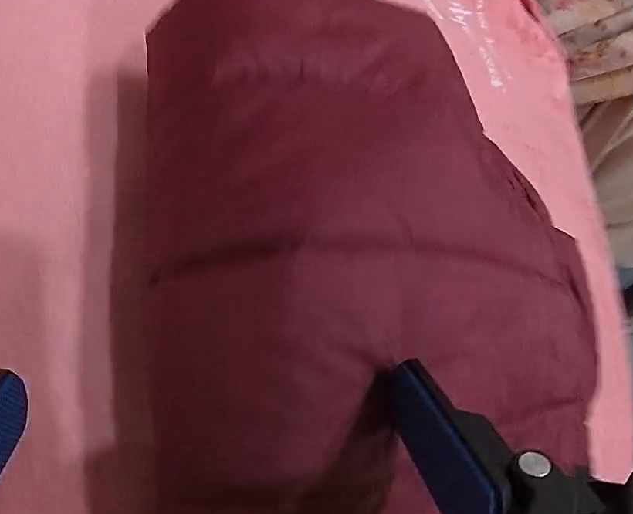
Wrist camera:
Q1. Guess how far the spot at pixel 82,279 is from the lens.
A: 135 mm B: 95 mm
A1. A

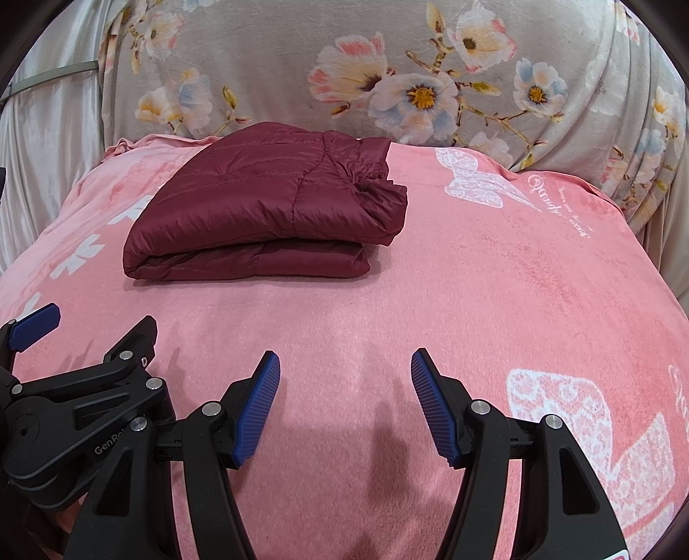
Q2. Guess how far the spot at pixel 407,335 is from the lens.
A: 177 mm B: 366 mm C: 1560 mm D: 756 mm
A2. A

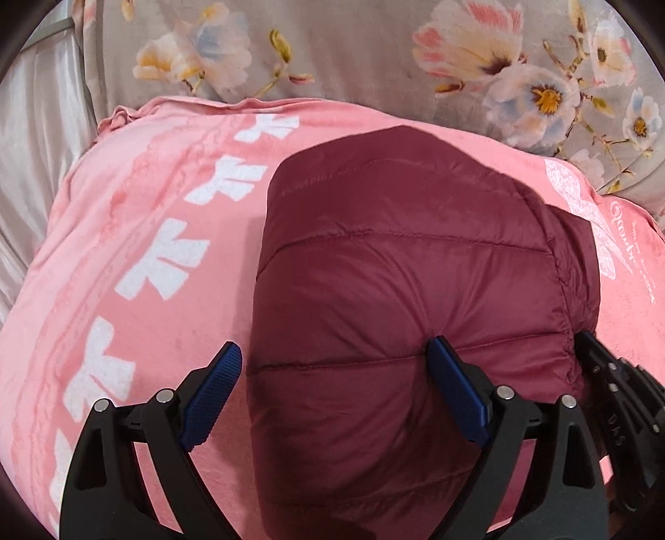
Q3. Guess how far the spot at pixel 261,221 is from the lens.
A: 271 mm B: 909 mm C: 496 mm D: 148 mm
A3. A

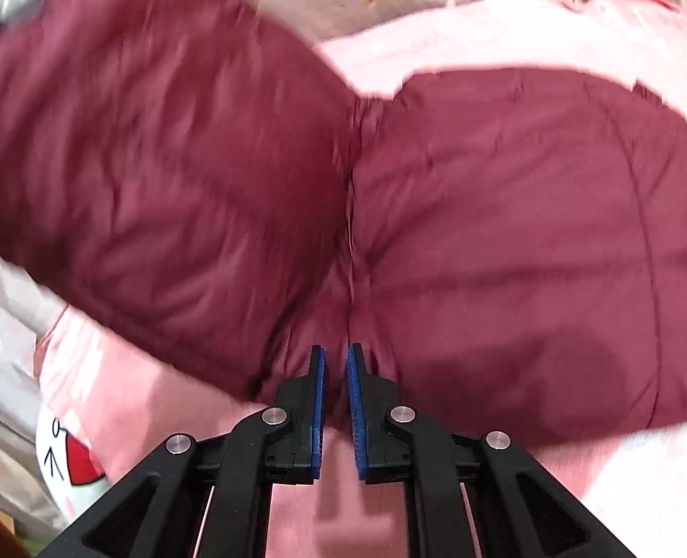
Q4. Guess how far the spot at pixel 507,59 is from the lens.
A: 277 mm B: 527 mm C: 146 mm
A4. A

